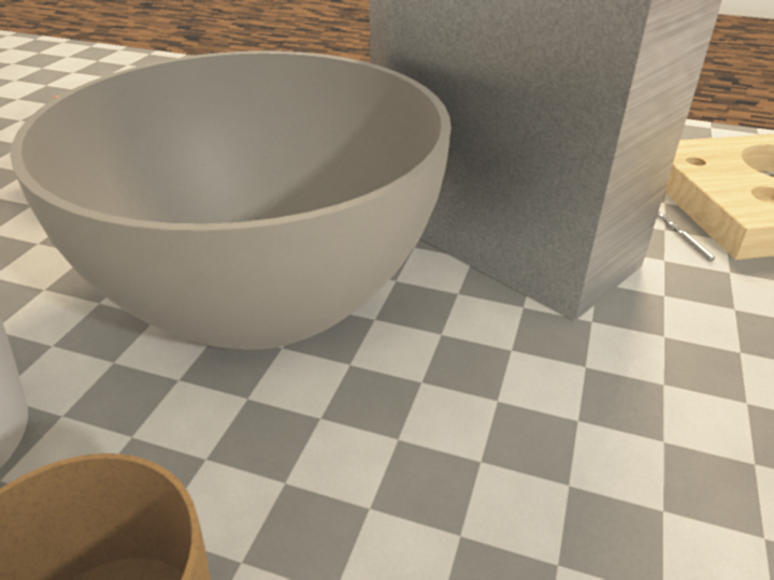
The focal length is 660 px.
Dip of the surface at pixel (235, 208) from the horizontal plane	51 deg
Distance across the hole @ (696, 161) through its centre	0.010 m
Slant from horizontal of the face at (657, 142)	90 deg
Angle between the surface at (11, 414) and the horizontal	85 deg
